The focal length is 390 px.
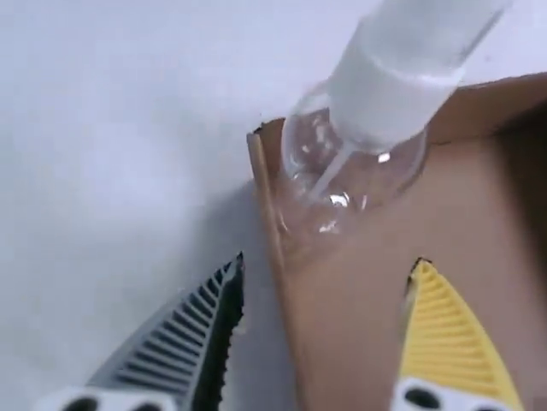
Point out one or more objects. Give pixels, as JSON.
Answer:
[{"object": "box", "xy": [272, 224]}, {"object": "capped bottle", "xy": [355, 163]}]

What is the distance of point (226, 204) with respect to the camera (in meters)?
0.176

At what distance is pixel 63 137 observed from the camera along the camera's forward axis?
7.04 inches

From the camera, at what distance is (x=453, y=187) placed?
0.180 metres

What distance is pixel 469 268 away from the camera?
0.174 metres

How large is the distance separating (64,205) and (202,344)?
0.115 meters

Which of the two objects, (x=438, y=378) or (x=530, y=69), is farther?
(x=530, y=69)

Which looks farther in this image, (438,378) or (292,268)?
(292,268)

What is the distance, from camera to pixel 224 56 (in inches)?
7.47

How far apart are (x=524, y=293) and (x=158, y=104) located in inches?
7.37

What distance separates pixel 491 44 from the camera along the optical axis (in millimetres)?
198

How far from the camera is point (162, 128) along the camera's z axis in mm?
182

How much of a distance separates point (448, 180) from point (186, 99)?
0.420 ft

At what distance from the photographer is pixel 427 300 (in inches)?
3.93

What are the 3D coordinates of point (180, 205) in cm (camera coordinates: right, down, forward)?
(-3.8, 0.2, 17.5)

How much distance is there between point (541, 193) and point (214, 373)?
0.563ft

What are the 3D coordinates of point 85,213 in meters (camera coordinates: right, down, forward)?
(-0.080, 0.005, 0.173)
